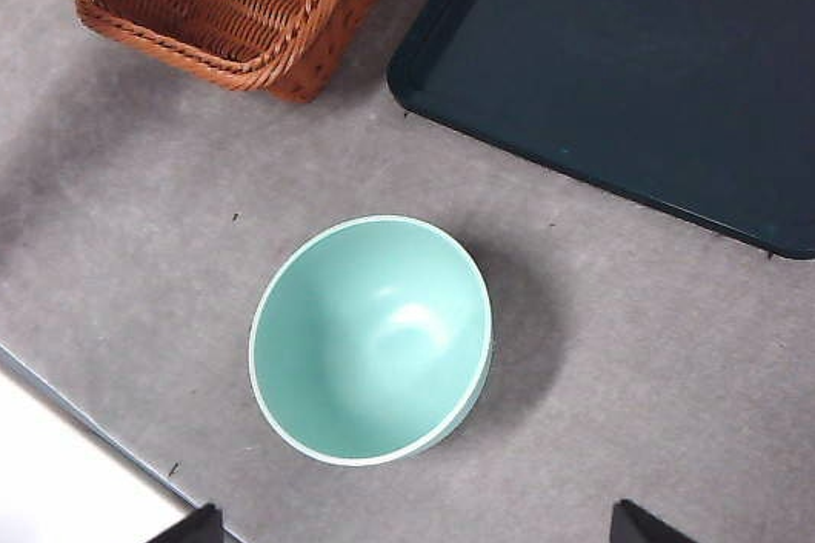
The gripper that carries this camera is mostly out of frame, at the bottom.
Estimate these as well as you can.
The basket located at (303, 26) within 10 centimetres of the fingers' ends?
No.

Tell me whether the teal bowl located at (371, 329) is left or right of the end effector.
Left.

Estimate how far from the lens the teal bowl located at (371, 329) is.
37.4 centimetres.

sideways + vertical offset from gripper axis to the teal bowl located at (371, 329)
Left by 2.5 centimetres and down by 4.8 centimetres.

